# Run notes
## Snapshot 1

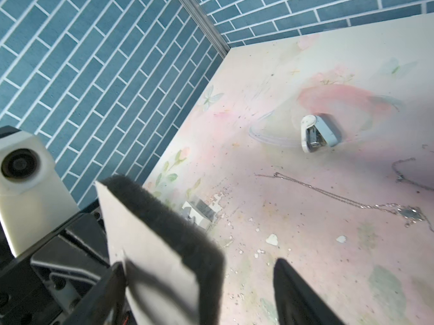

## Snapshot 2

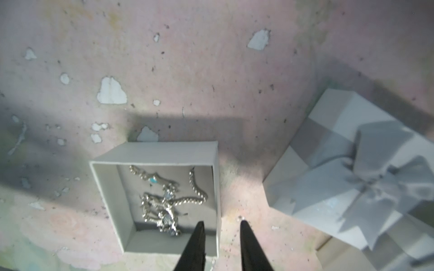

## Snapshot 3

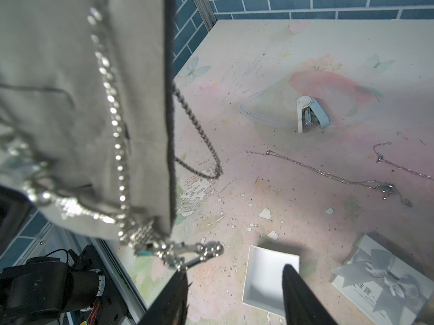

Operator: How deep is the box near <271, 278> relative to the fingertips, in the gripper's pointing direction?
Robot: 0.115 meters.
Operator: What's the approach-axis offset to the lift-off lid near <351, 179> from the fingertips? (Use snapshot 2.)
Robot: 0.007 meters.
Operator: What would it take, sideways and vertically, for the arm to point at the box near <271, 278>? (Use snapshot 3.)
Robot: 0.061 meters to the right, 0.173 meters down.
